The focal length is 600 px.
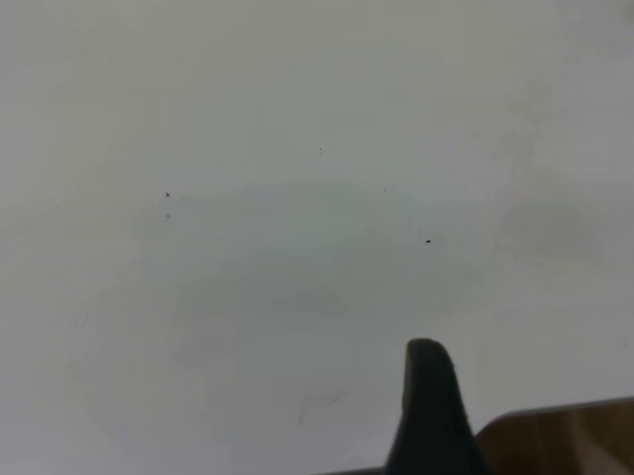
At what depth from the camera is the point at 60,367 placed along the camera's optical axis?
42.9 centimetres

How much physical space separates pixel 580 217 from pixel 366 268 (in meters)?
0.177

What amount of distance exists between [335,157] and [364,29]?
12.9 centimetres

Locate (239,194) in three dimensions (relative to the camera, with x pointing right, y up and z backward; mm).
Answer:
(-67, 40, -481)

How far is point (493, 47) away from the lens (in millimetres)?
538

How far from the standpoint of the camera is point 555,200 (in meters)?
0.490

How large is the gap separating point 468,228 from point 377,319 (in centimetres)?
10.4

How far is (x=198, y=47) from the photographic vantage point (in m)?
0.525

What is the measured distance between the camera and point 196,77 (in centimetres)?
51.5

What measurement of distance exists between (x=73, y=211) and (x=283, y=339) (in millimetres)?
191

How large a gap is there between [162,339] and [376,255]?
0.171 metres

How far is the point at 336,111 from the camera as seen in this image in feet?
1.671

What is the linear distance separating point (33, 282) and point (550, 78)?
451mm

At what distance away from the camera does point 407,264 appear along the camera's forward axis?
46.7cm

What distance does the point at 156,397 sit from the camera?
16.76 inches

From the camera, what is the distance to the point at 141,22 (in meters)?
0.532

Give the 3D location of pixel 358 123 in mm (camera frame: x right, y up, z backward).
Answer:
(29, 102, -507)

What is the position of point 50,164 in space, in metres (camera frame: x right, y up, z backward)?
(-0.216, 0.063, -0.483)
